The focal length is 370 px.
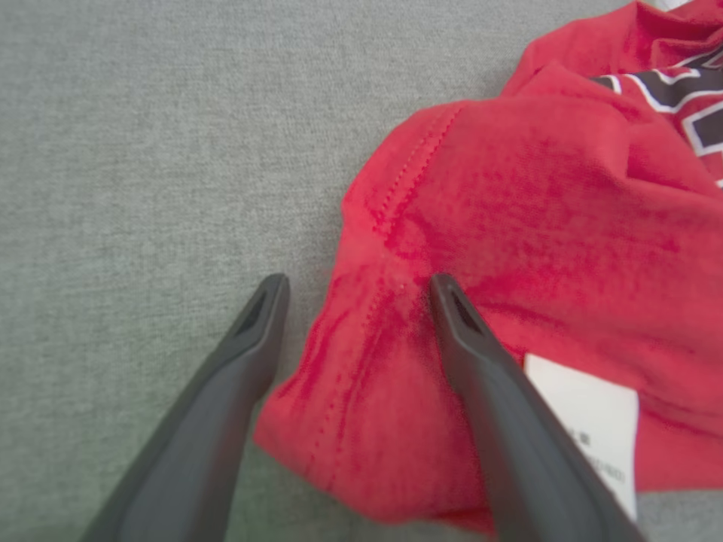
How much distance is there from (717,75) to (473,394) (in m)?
0.157

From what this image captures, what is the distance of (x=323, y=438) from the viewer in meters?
0.080

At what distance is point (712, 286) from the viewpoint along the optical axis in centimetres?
8.0

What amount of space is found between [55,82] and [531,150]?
0.152 m

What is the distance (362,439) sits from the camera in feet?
0.266

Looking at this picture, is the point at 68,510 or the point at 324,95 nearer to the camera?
the point at 68,510

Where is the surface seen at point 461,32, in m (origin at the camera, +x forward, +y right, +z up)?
(0.162, 0.045, 0.109)

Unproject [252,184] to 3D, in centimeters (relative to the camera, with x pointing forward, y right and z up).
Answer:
(11.5, -3.4, 2.7)

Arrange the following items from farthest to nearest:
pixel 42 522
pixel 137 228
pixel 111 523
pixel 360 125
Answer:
pixel 360 125 > pixel 137 228 > pixel 42 522 > pixel 111 523

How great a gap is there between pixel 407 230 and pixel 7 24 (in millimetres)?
166

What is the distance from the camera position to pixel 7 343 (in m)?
0.090

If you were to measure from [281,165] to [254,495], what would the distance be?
3.65 inches

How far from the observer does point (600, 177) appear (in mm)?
84

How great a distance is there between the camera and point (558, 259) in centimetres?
9.1

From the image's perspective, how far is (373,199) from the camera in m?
0.105

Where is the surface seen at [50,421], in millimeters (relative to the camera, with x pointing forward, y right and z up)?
(87, -73, -35)

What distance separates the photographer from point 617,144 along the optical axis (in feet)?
0.281

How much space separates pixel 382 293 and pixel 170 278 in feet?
0.191

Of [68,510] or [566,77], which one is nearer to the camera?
[68,510]

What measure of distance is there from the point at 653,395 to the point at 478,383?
1.91 inches

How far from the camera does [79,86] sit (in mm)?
120

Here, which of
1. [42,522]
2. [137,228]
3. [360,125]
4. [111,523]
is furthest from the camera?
[360,125]

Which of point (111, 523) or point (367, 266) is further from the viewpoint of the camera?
point (367, 266)
